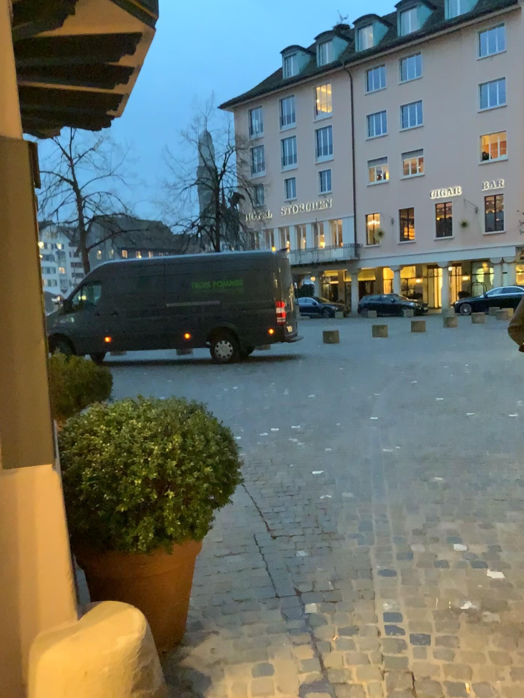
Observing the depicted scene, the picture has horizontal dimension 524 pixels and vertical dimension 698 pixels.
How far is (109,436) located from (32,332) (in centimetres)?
61

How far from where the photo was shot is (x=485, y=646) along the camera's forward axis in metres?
2.27

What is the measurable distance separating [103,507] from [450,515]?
7.84 feet

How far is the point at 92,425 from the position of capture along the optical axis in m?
2.26

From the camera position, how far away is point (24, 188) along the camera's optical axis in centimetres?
175

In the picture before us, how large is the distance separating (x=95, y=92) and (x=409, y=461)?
12.4 feet

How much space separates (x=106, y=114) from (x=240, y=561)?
3.40 metres

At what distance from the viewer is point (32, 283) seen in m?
1.75

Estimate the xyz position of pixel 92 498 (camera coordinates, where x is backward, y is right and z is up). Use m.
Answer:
(-2.11, -0.61, -0.57)

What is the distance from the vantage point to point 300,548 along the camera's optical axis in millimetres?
3320

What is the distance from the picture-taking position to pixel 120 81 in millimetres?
3988

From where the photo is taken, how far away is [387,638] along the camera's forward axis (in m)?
2.37

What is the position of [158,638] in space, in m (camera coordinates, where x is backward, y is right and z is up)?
(-2.33, -0.41, -1.19)

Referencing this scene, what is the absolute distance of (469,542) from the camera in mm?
3230

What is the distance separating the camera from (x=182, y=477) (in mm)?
2191

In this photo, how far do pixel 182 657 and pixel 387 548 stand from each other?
4.59 ft

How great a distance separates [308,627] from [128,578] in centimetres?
82

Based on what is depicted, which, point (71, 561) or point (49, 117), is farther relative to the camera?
point (49, 117)

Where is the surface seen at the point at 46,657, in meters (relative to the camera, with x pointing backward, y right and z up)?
(-1.68, -0.62, -0.92)
